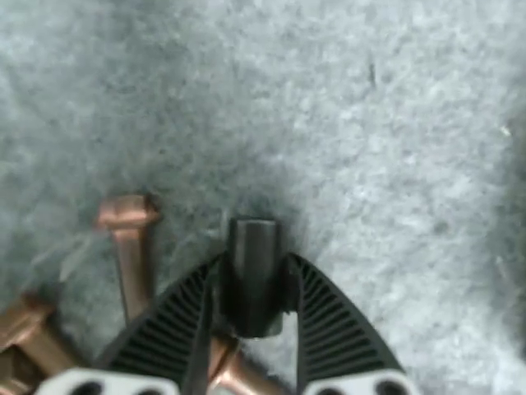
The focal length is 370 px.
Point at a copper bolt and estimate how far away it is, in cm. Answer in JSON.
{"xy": [25, 329], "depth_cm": 10.8}
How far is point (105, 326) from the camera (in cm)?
11.9
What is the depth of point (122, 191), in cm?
11.4
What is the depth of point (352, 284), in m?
0.115
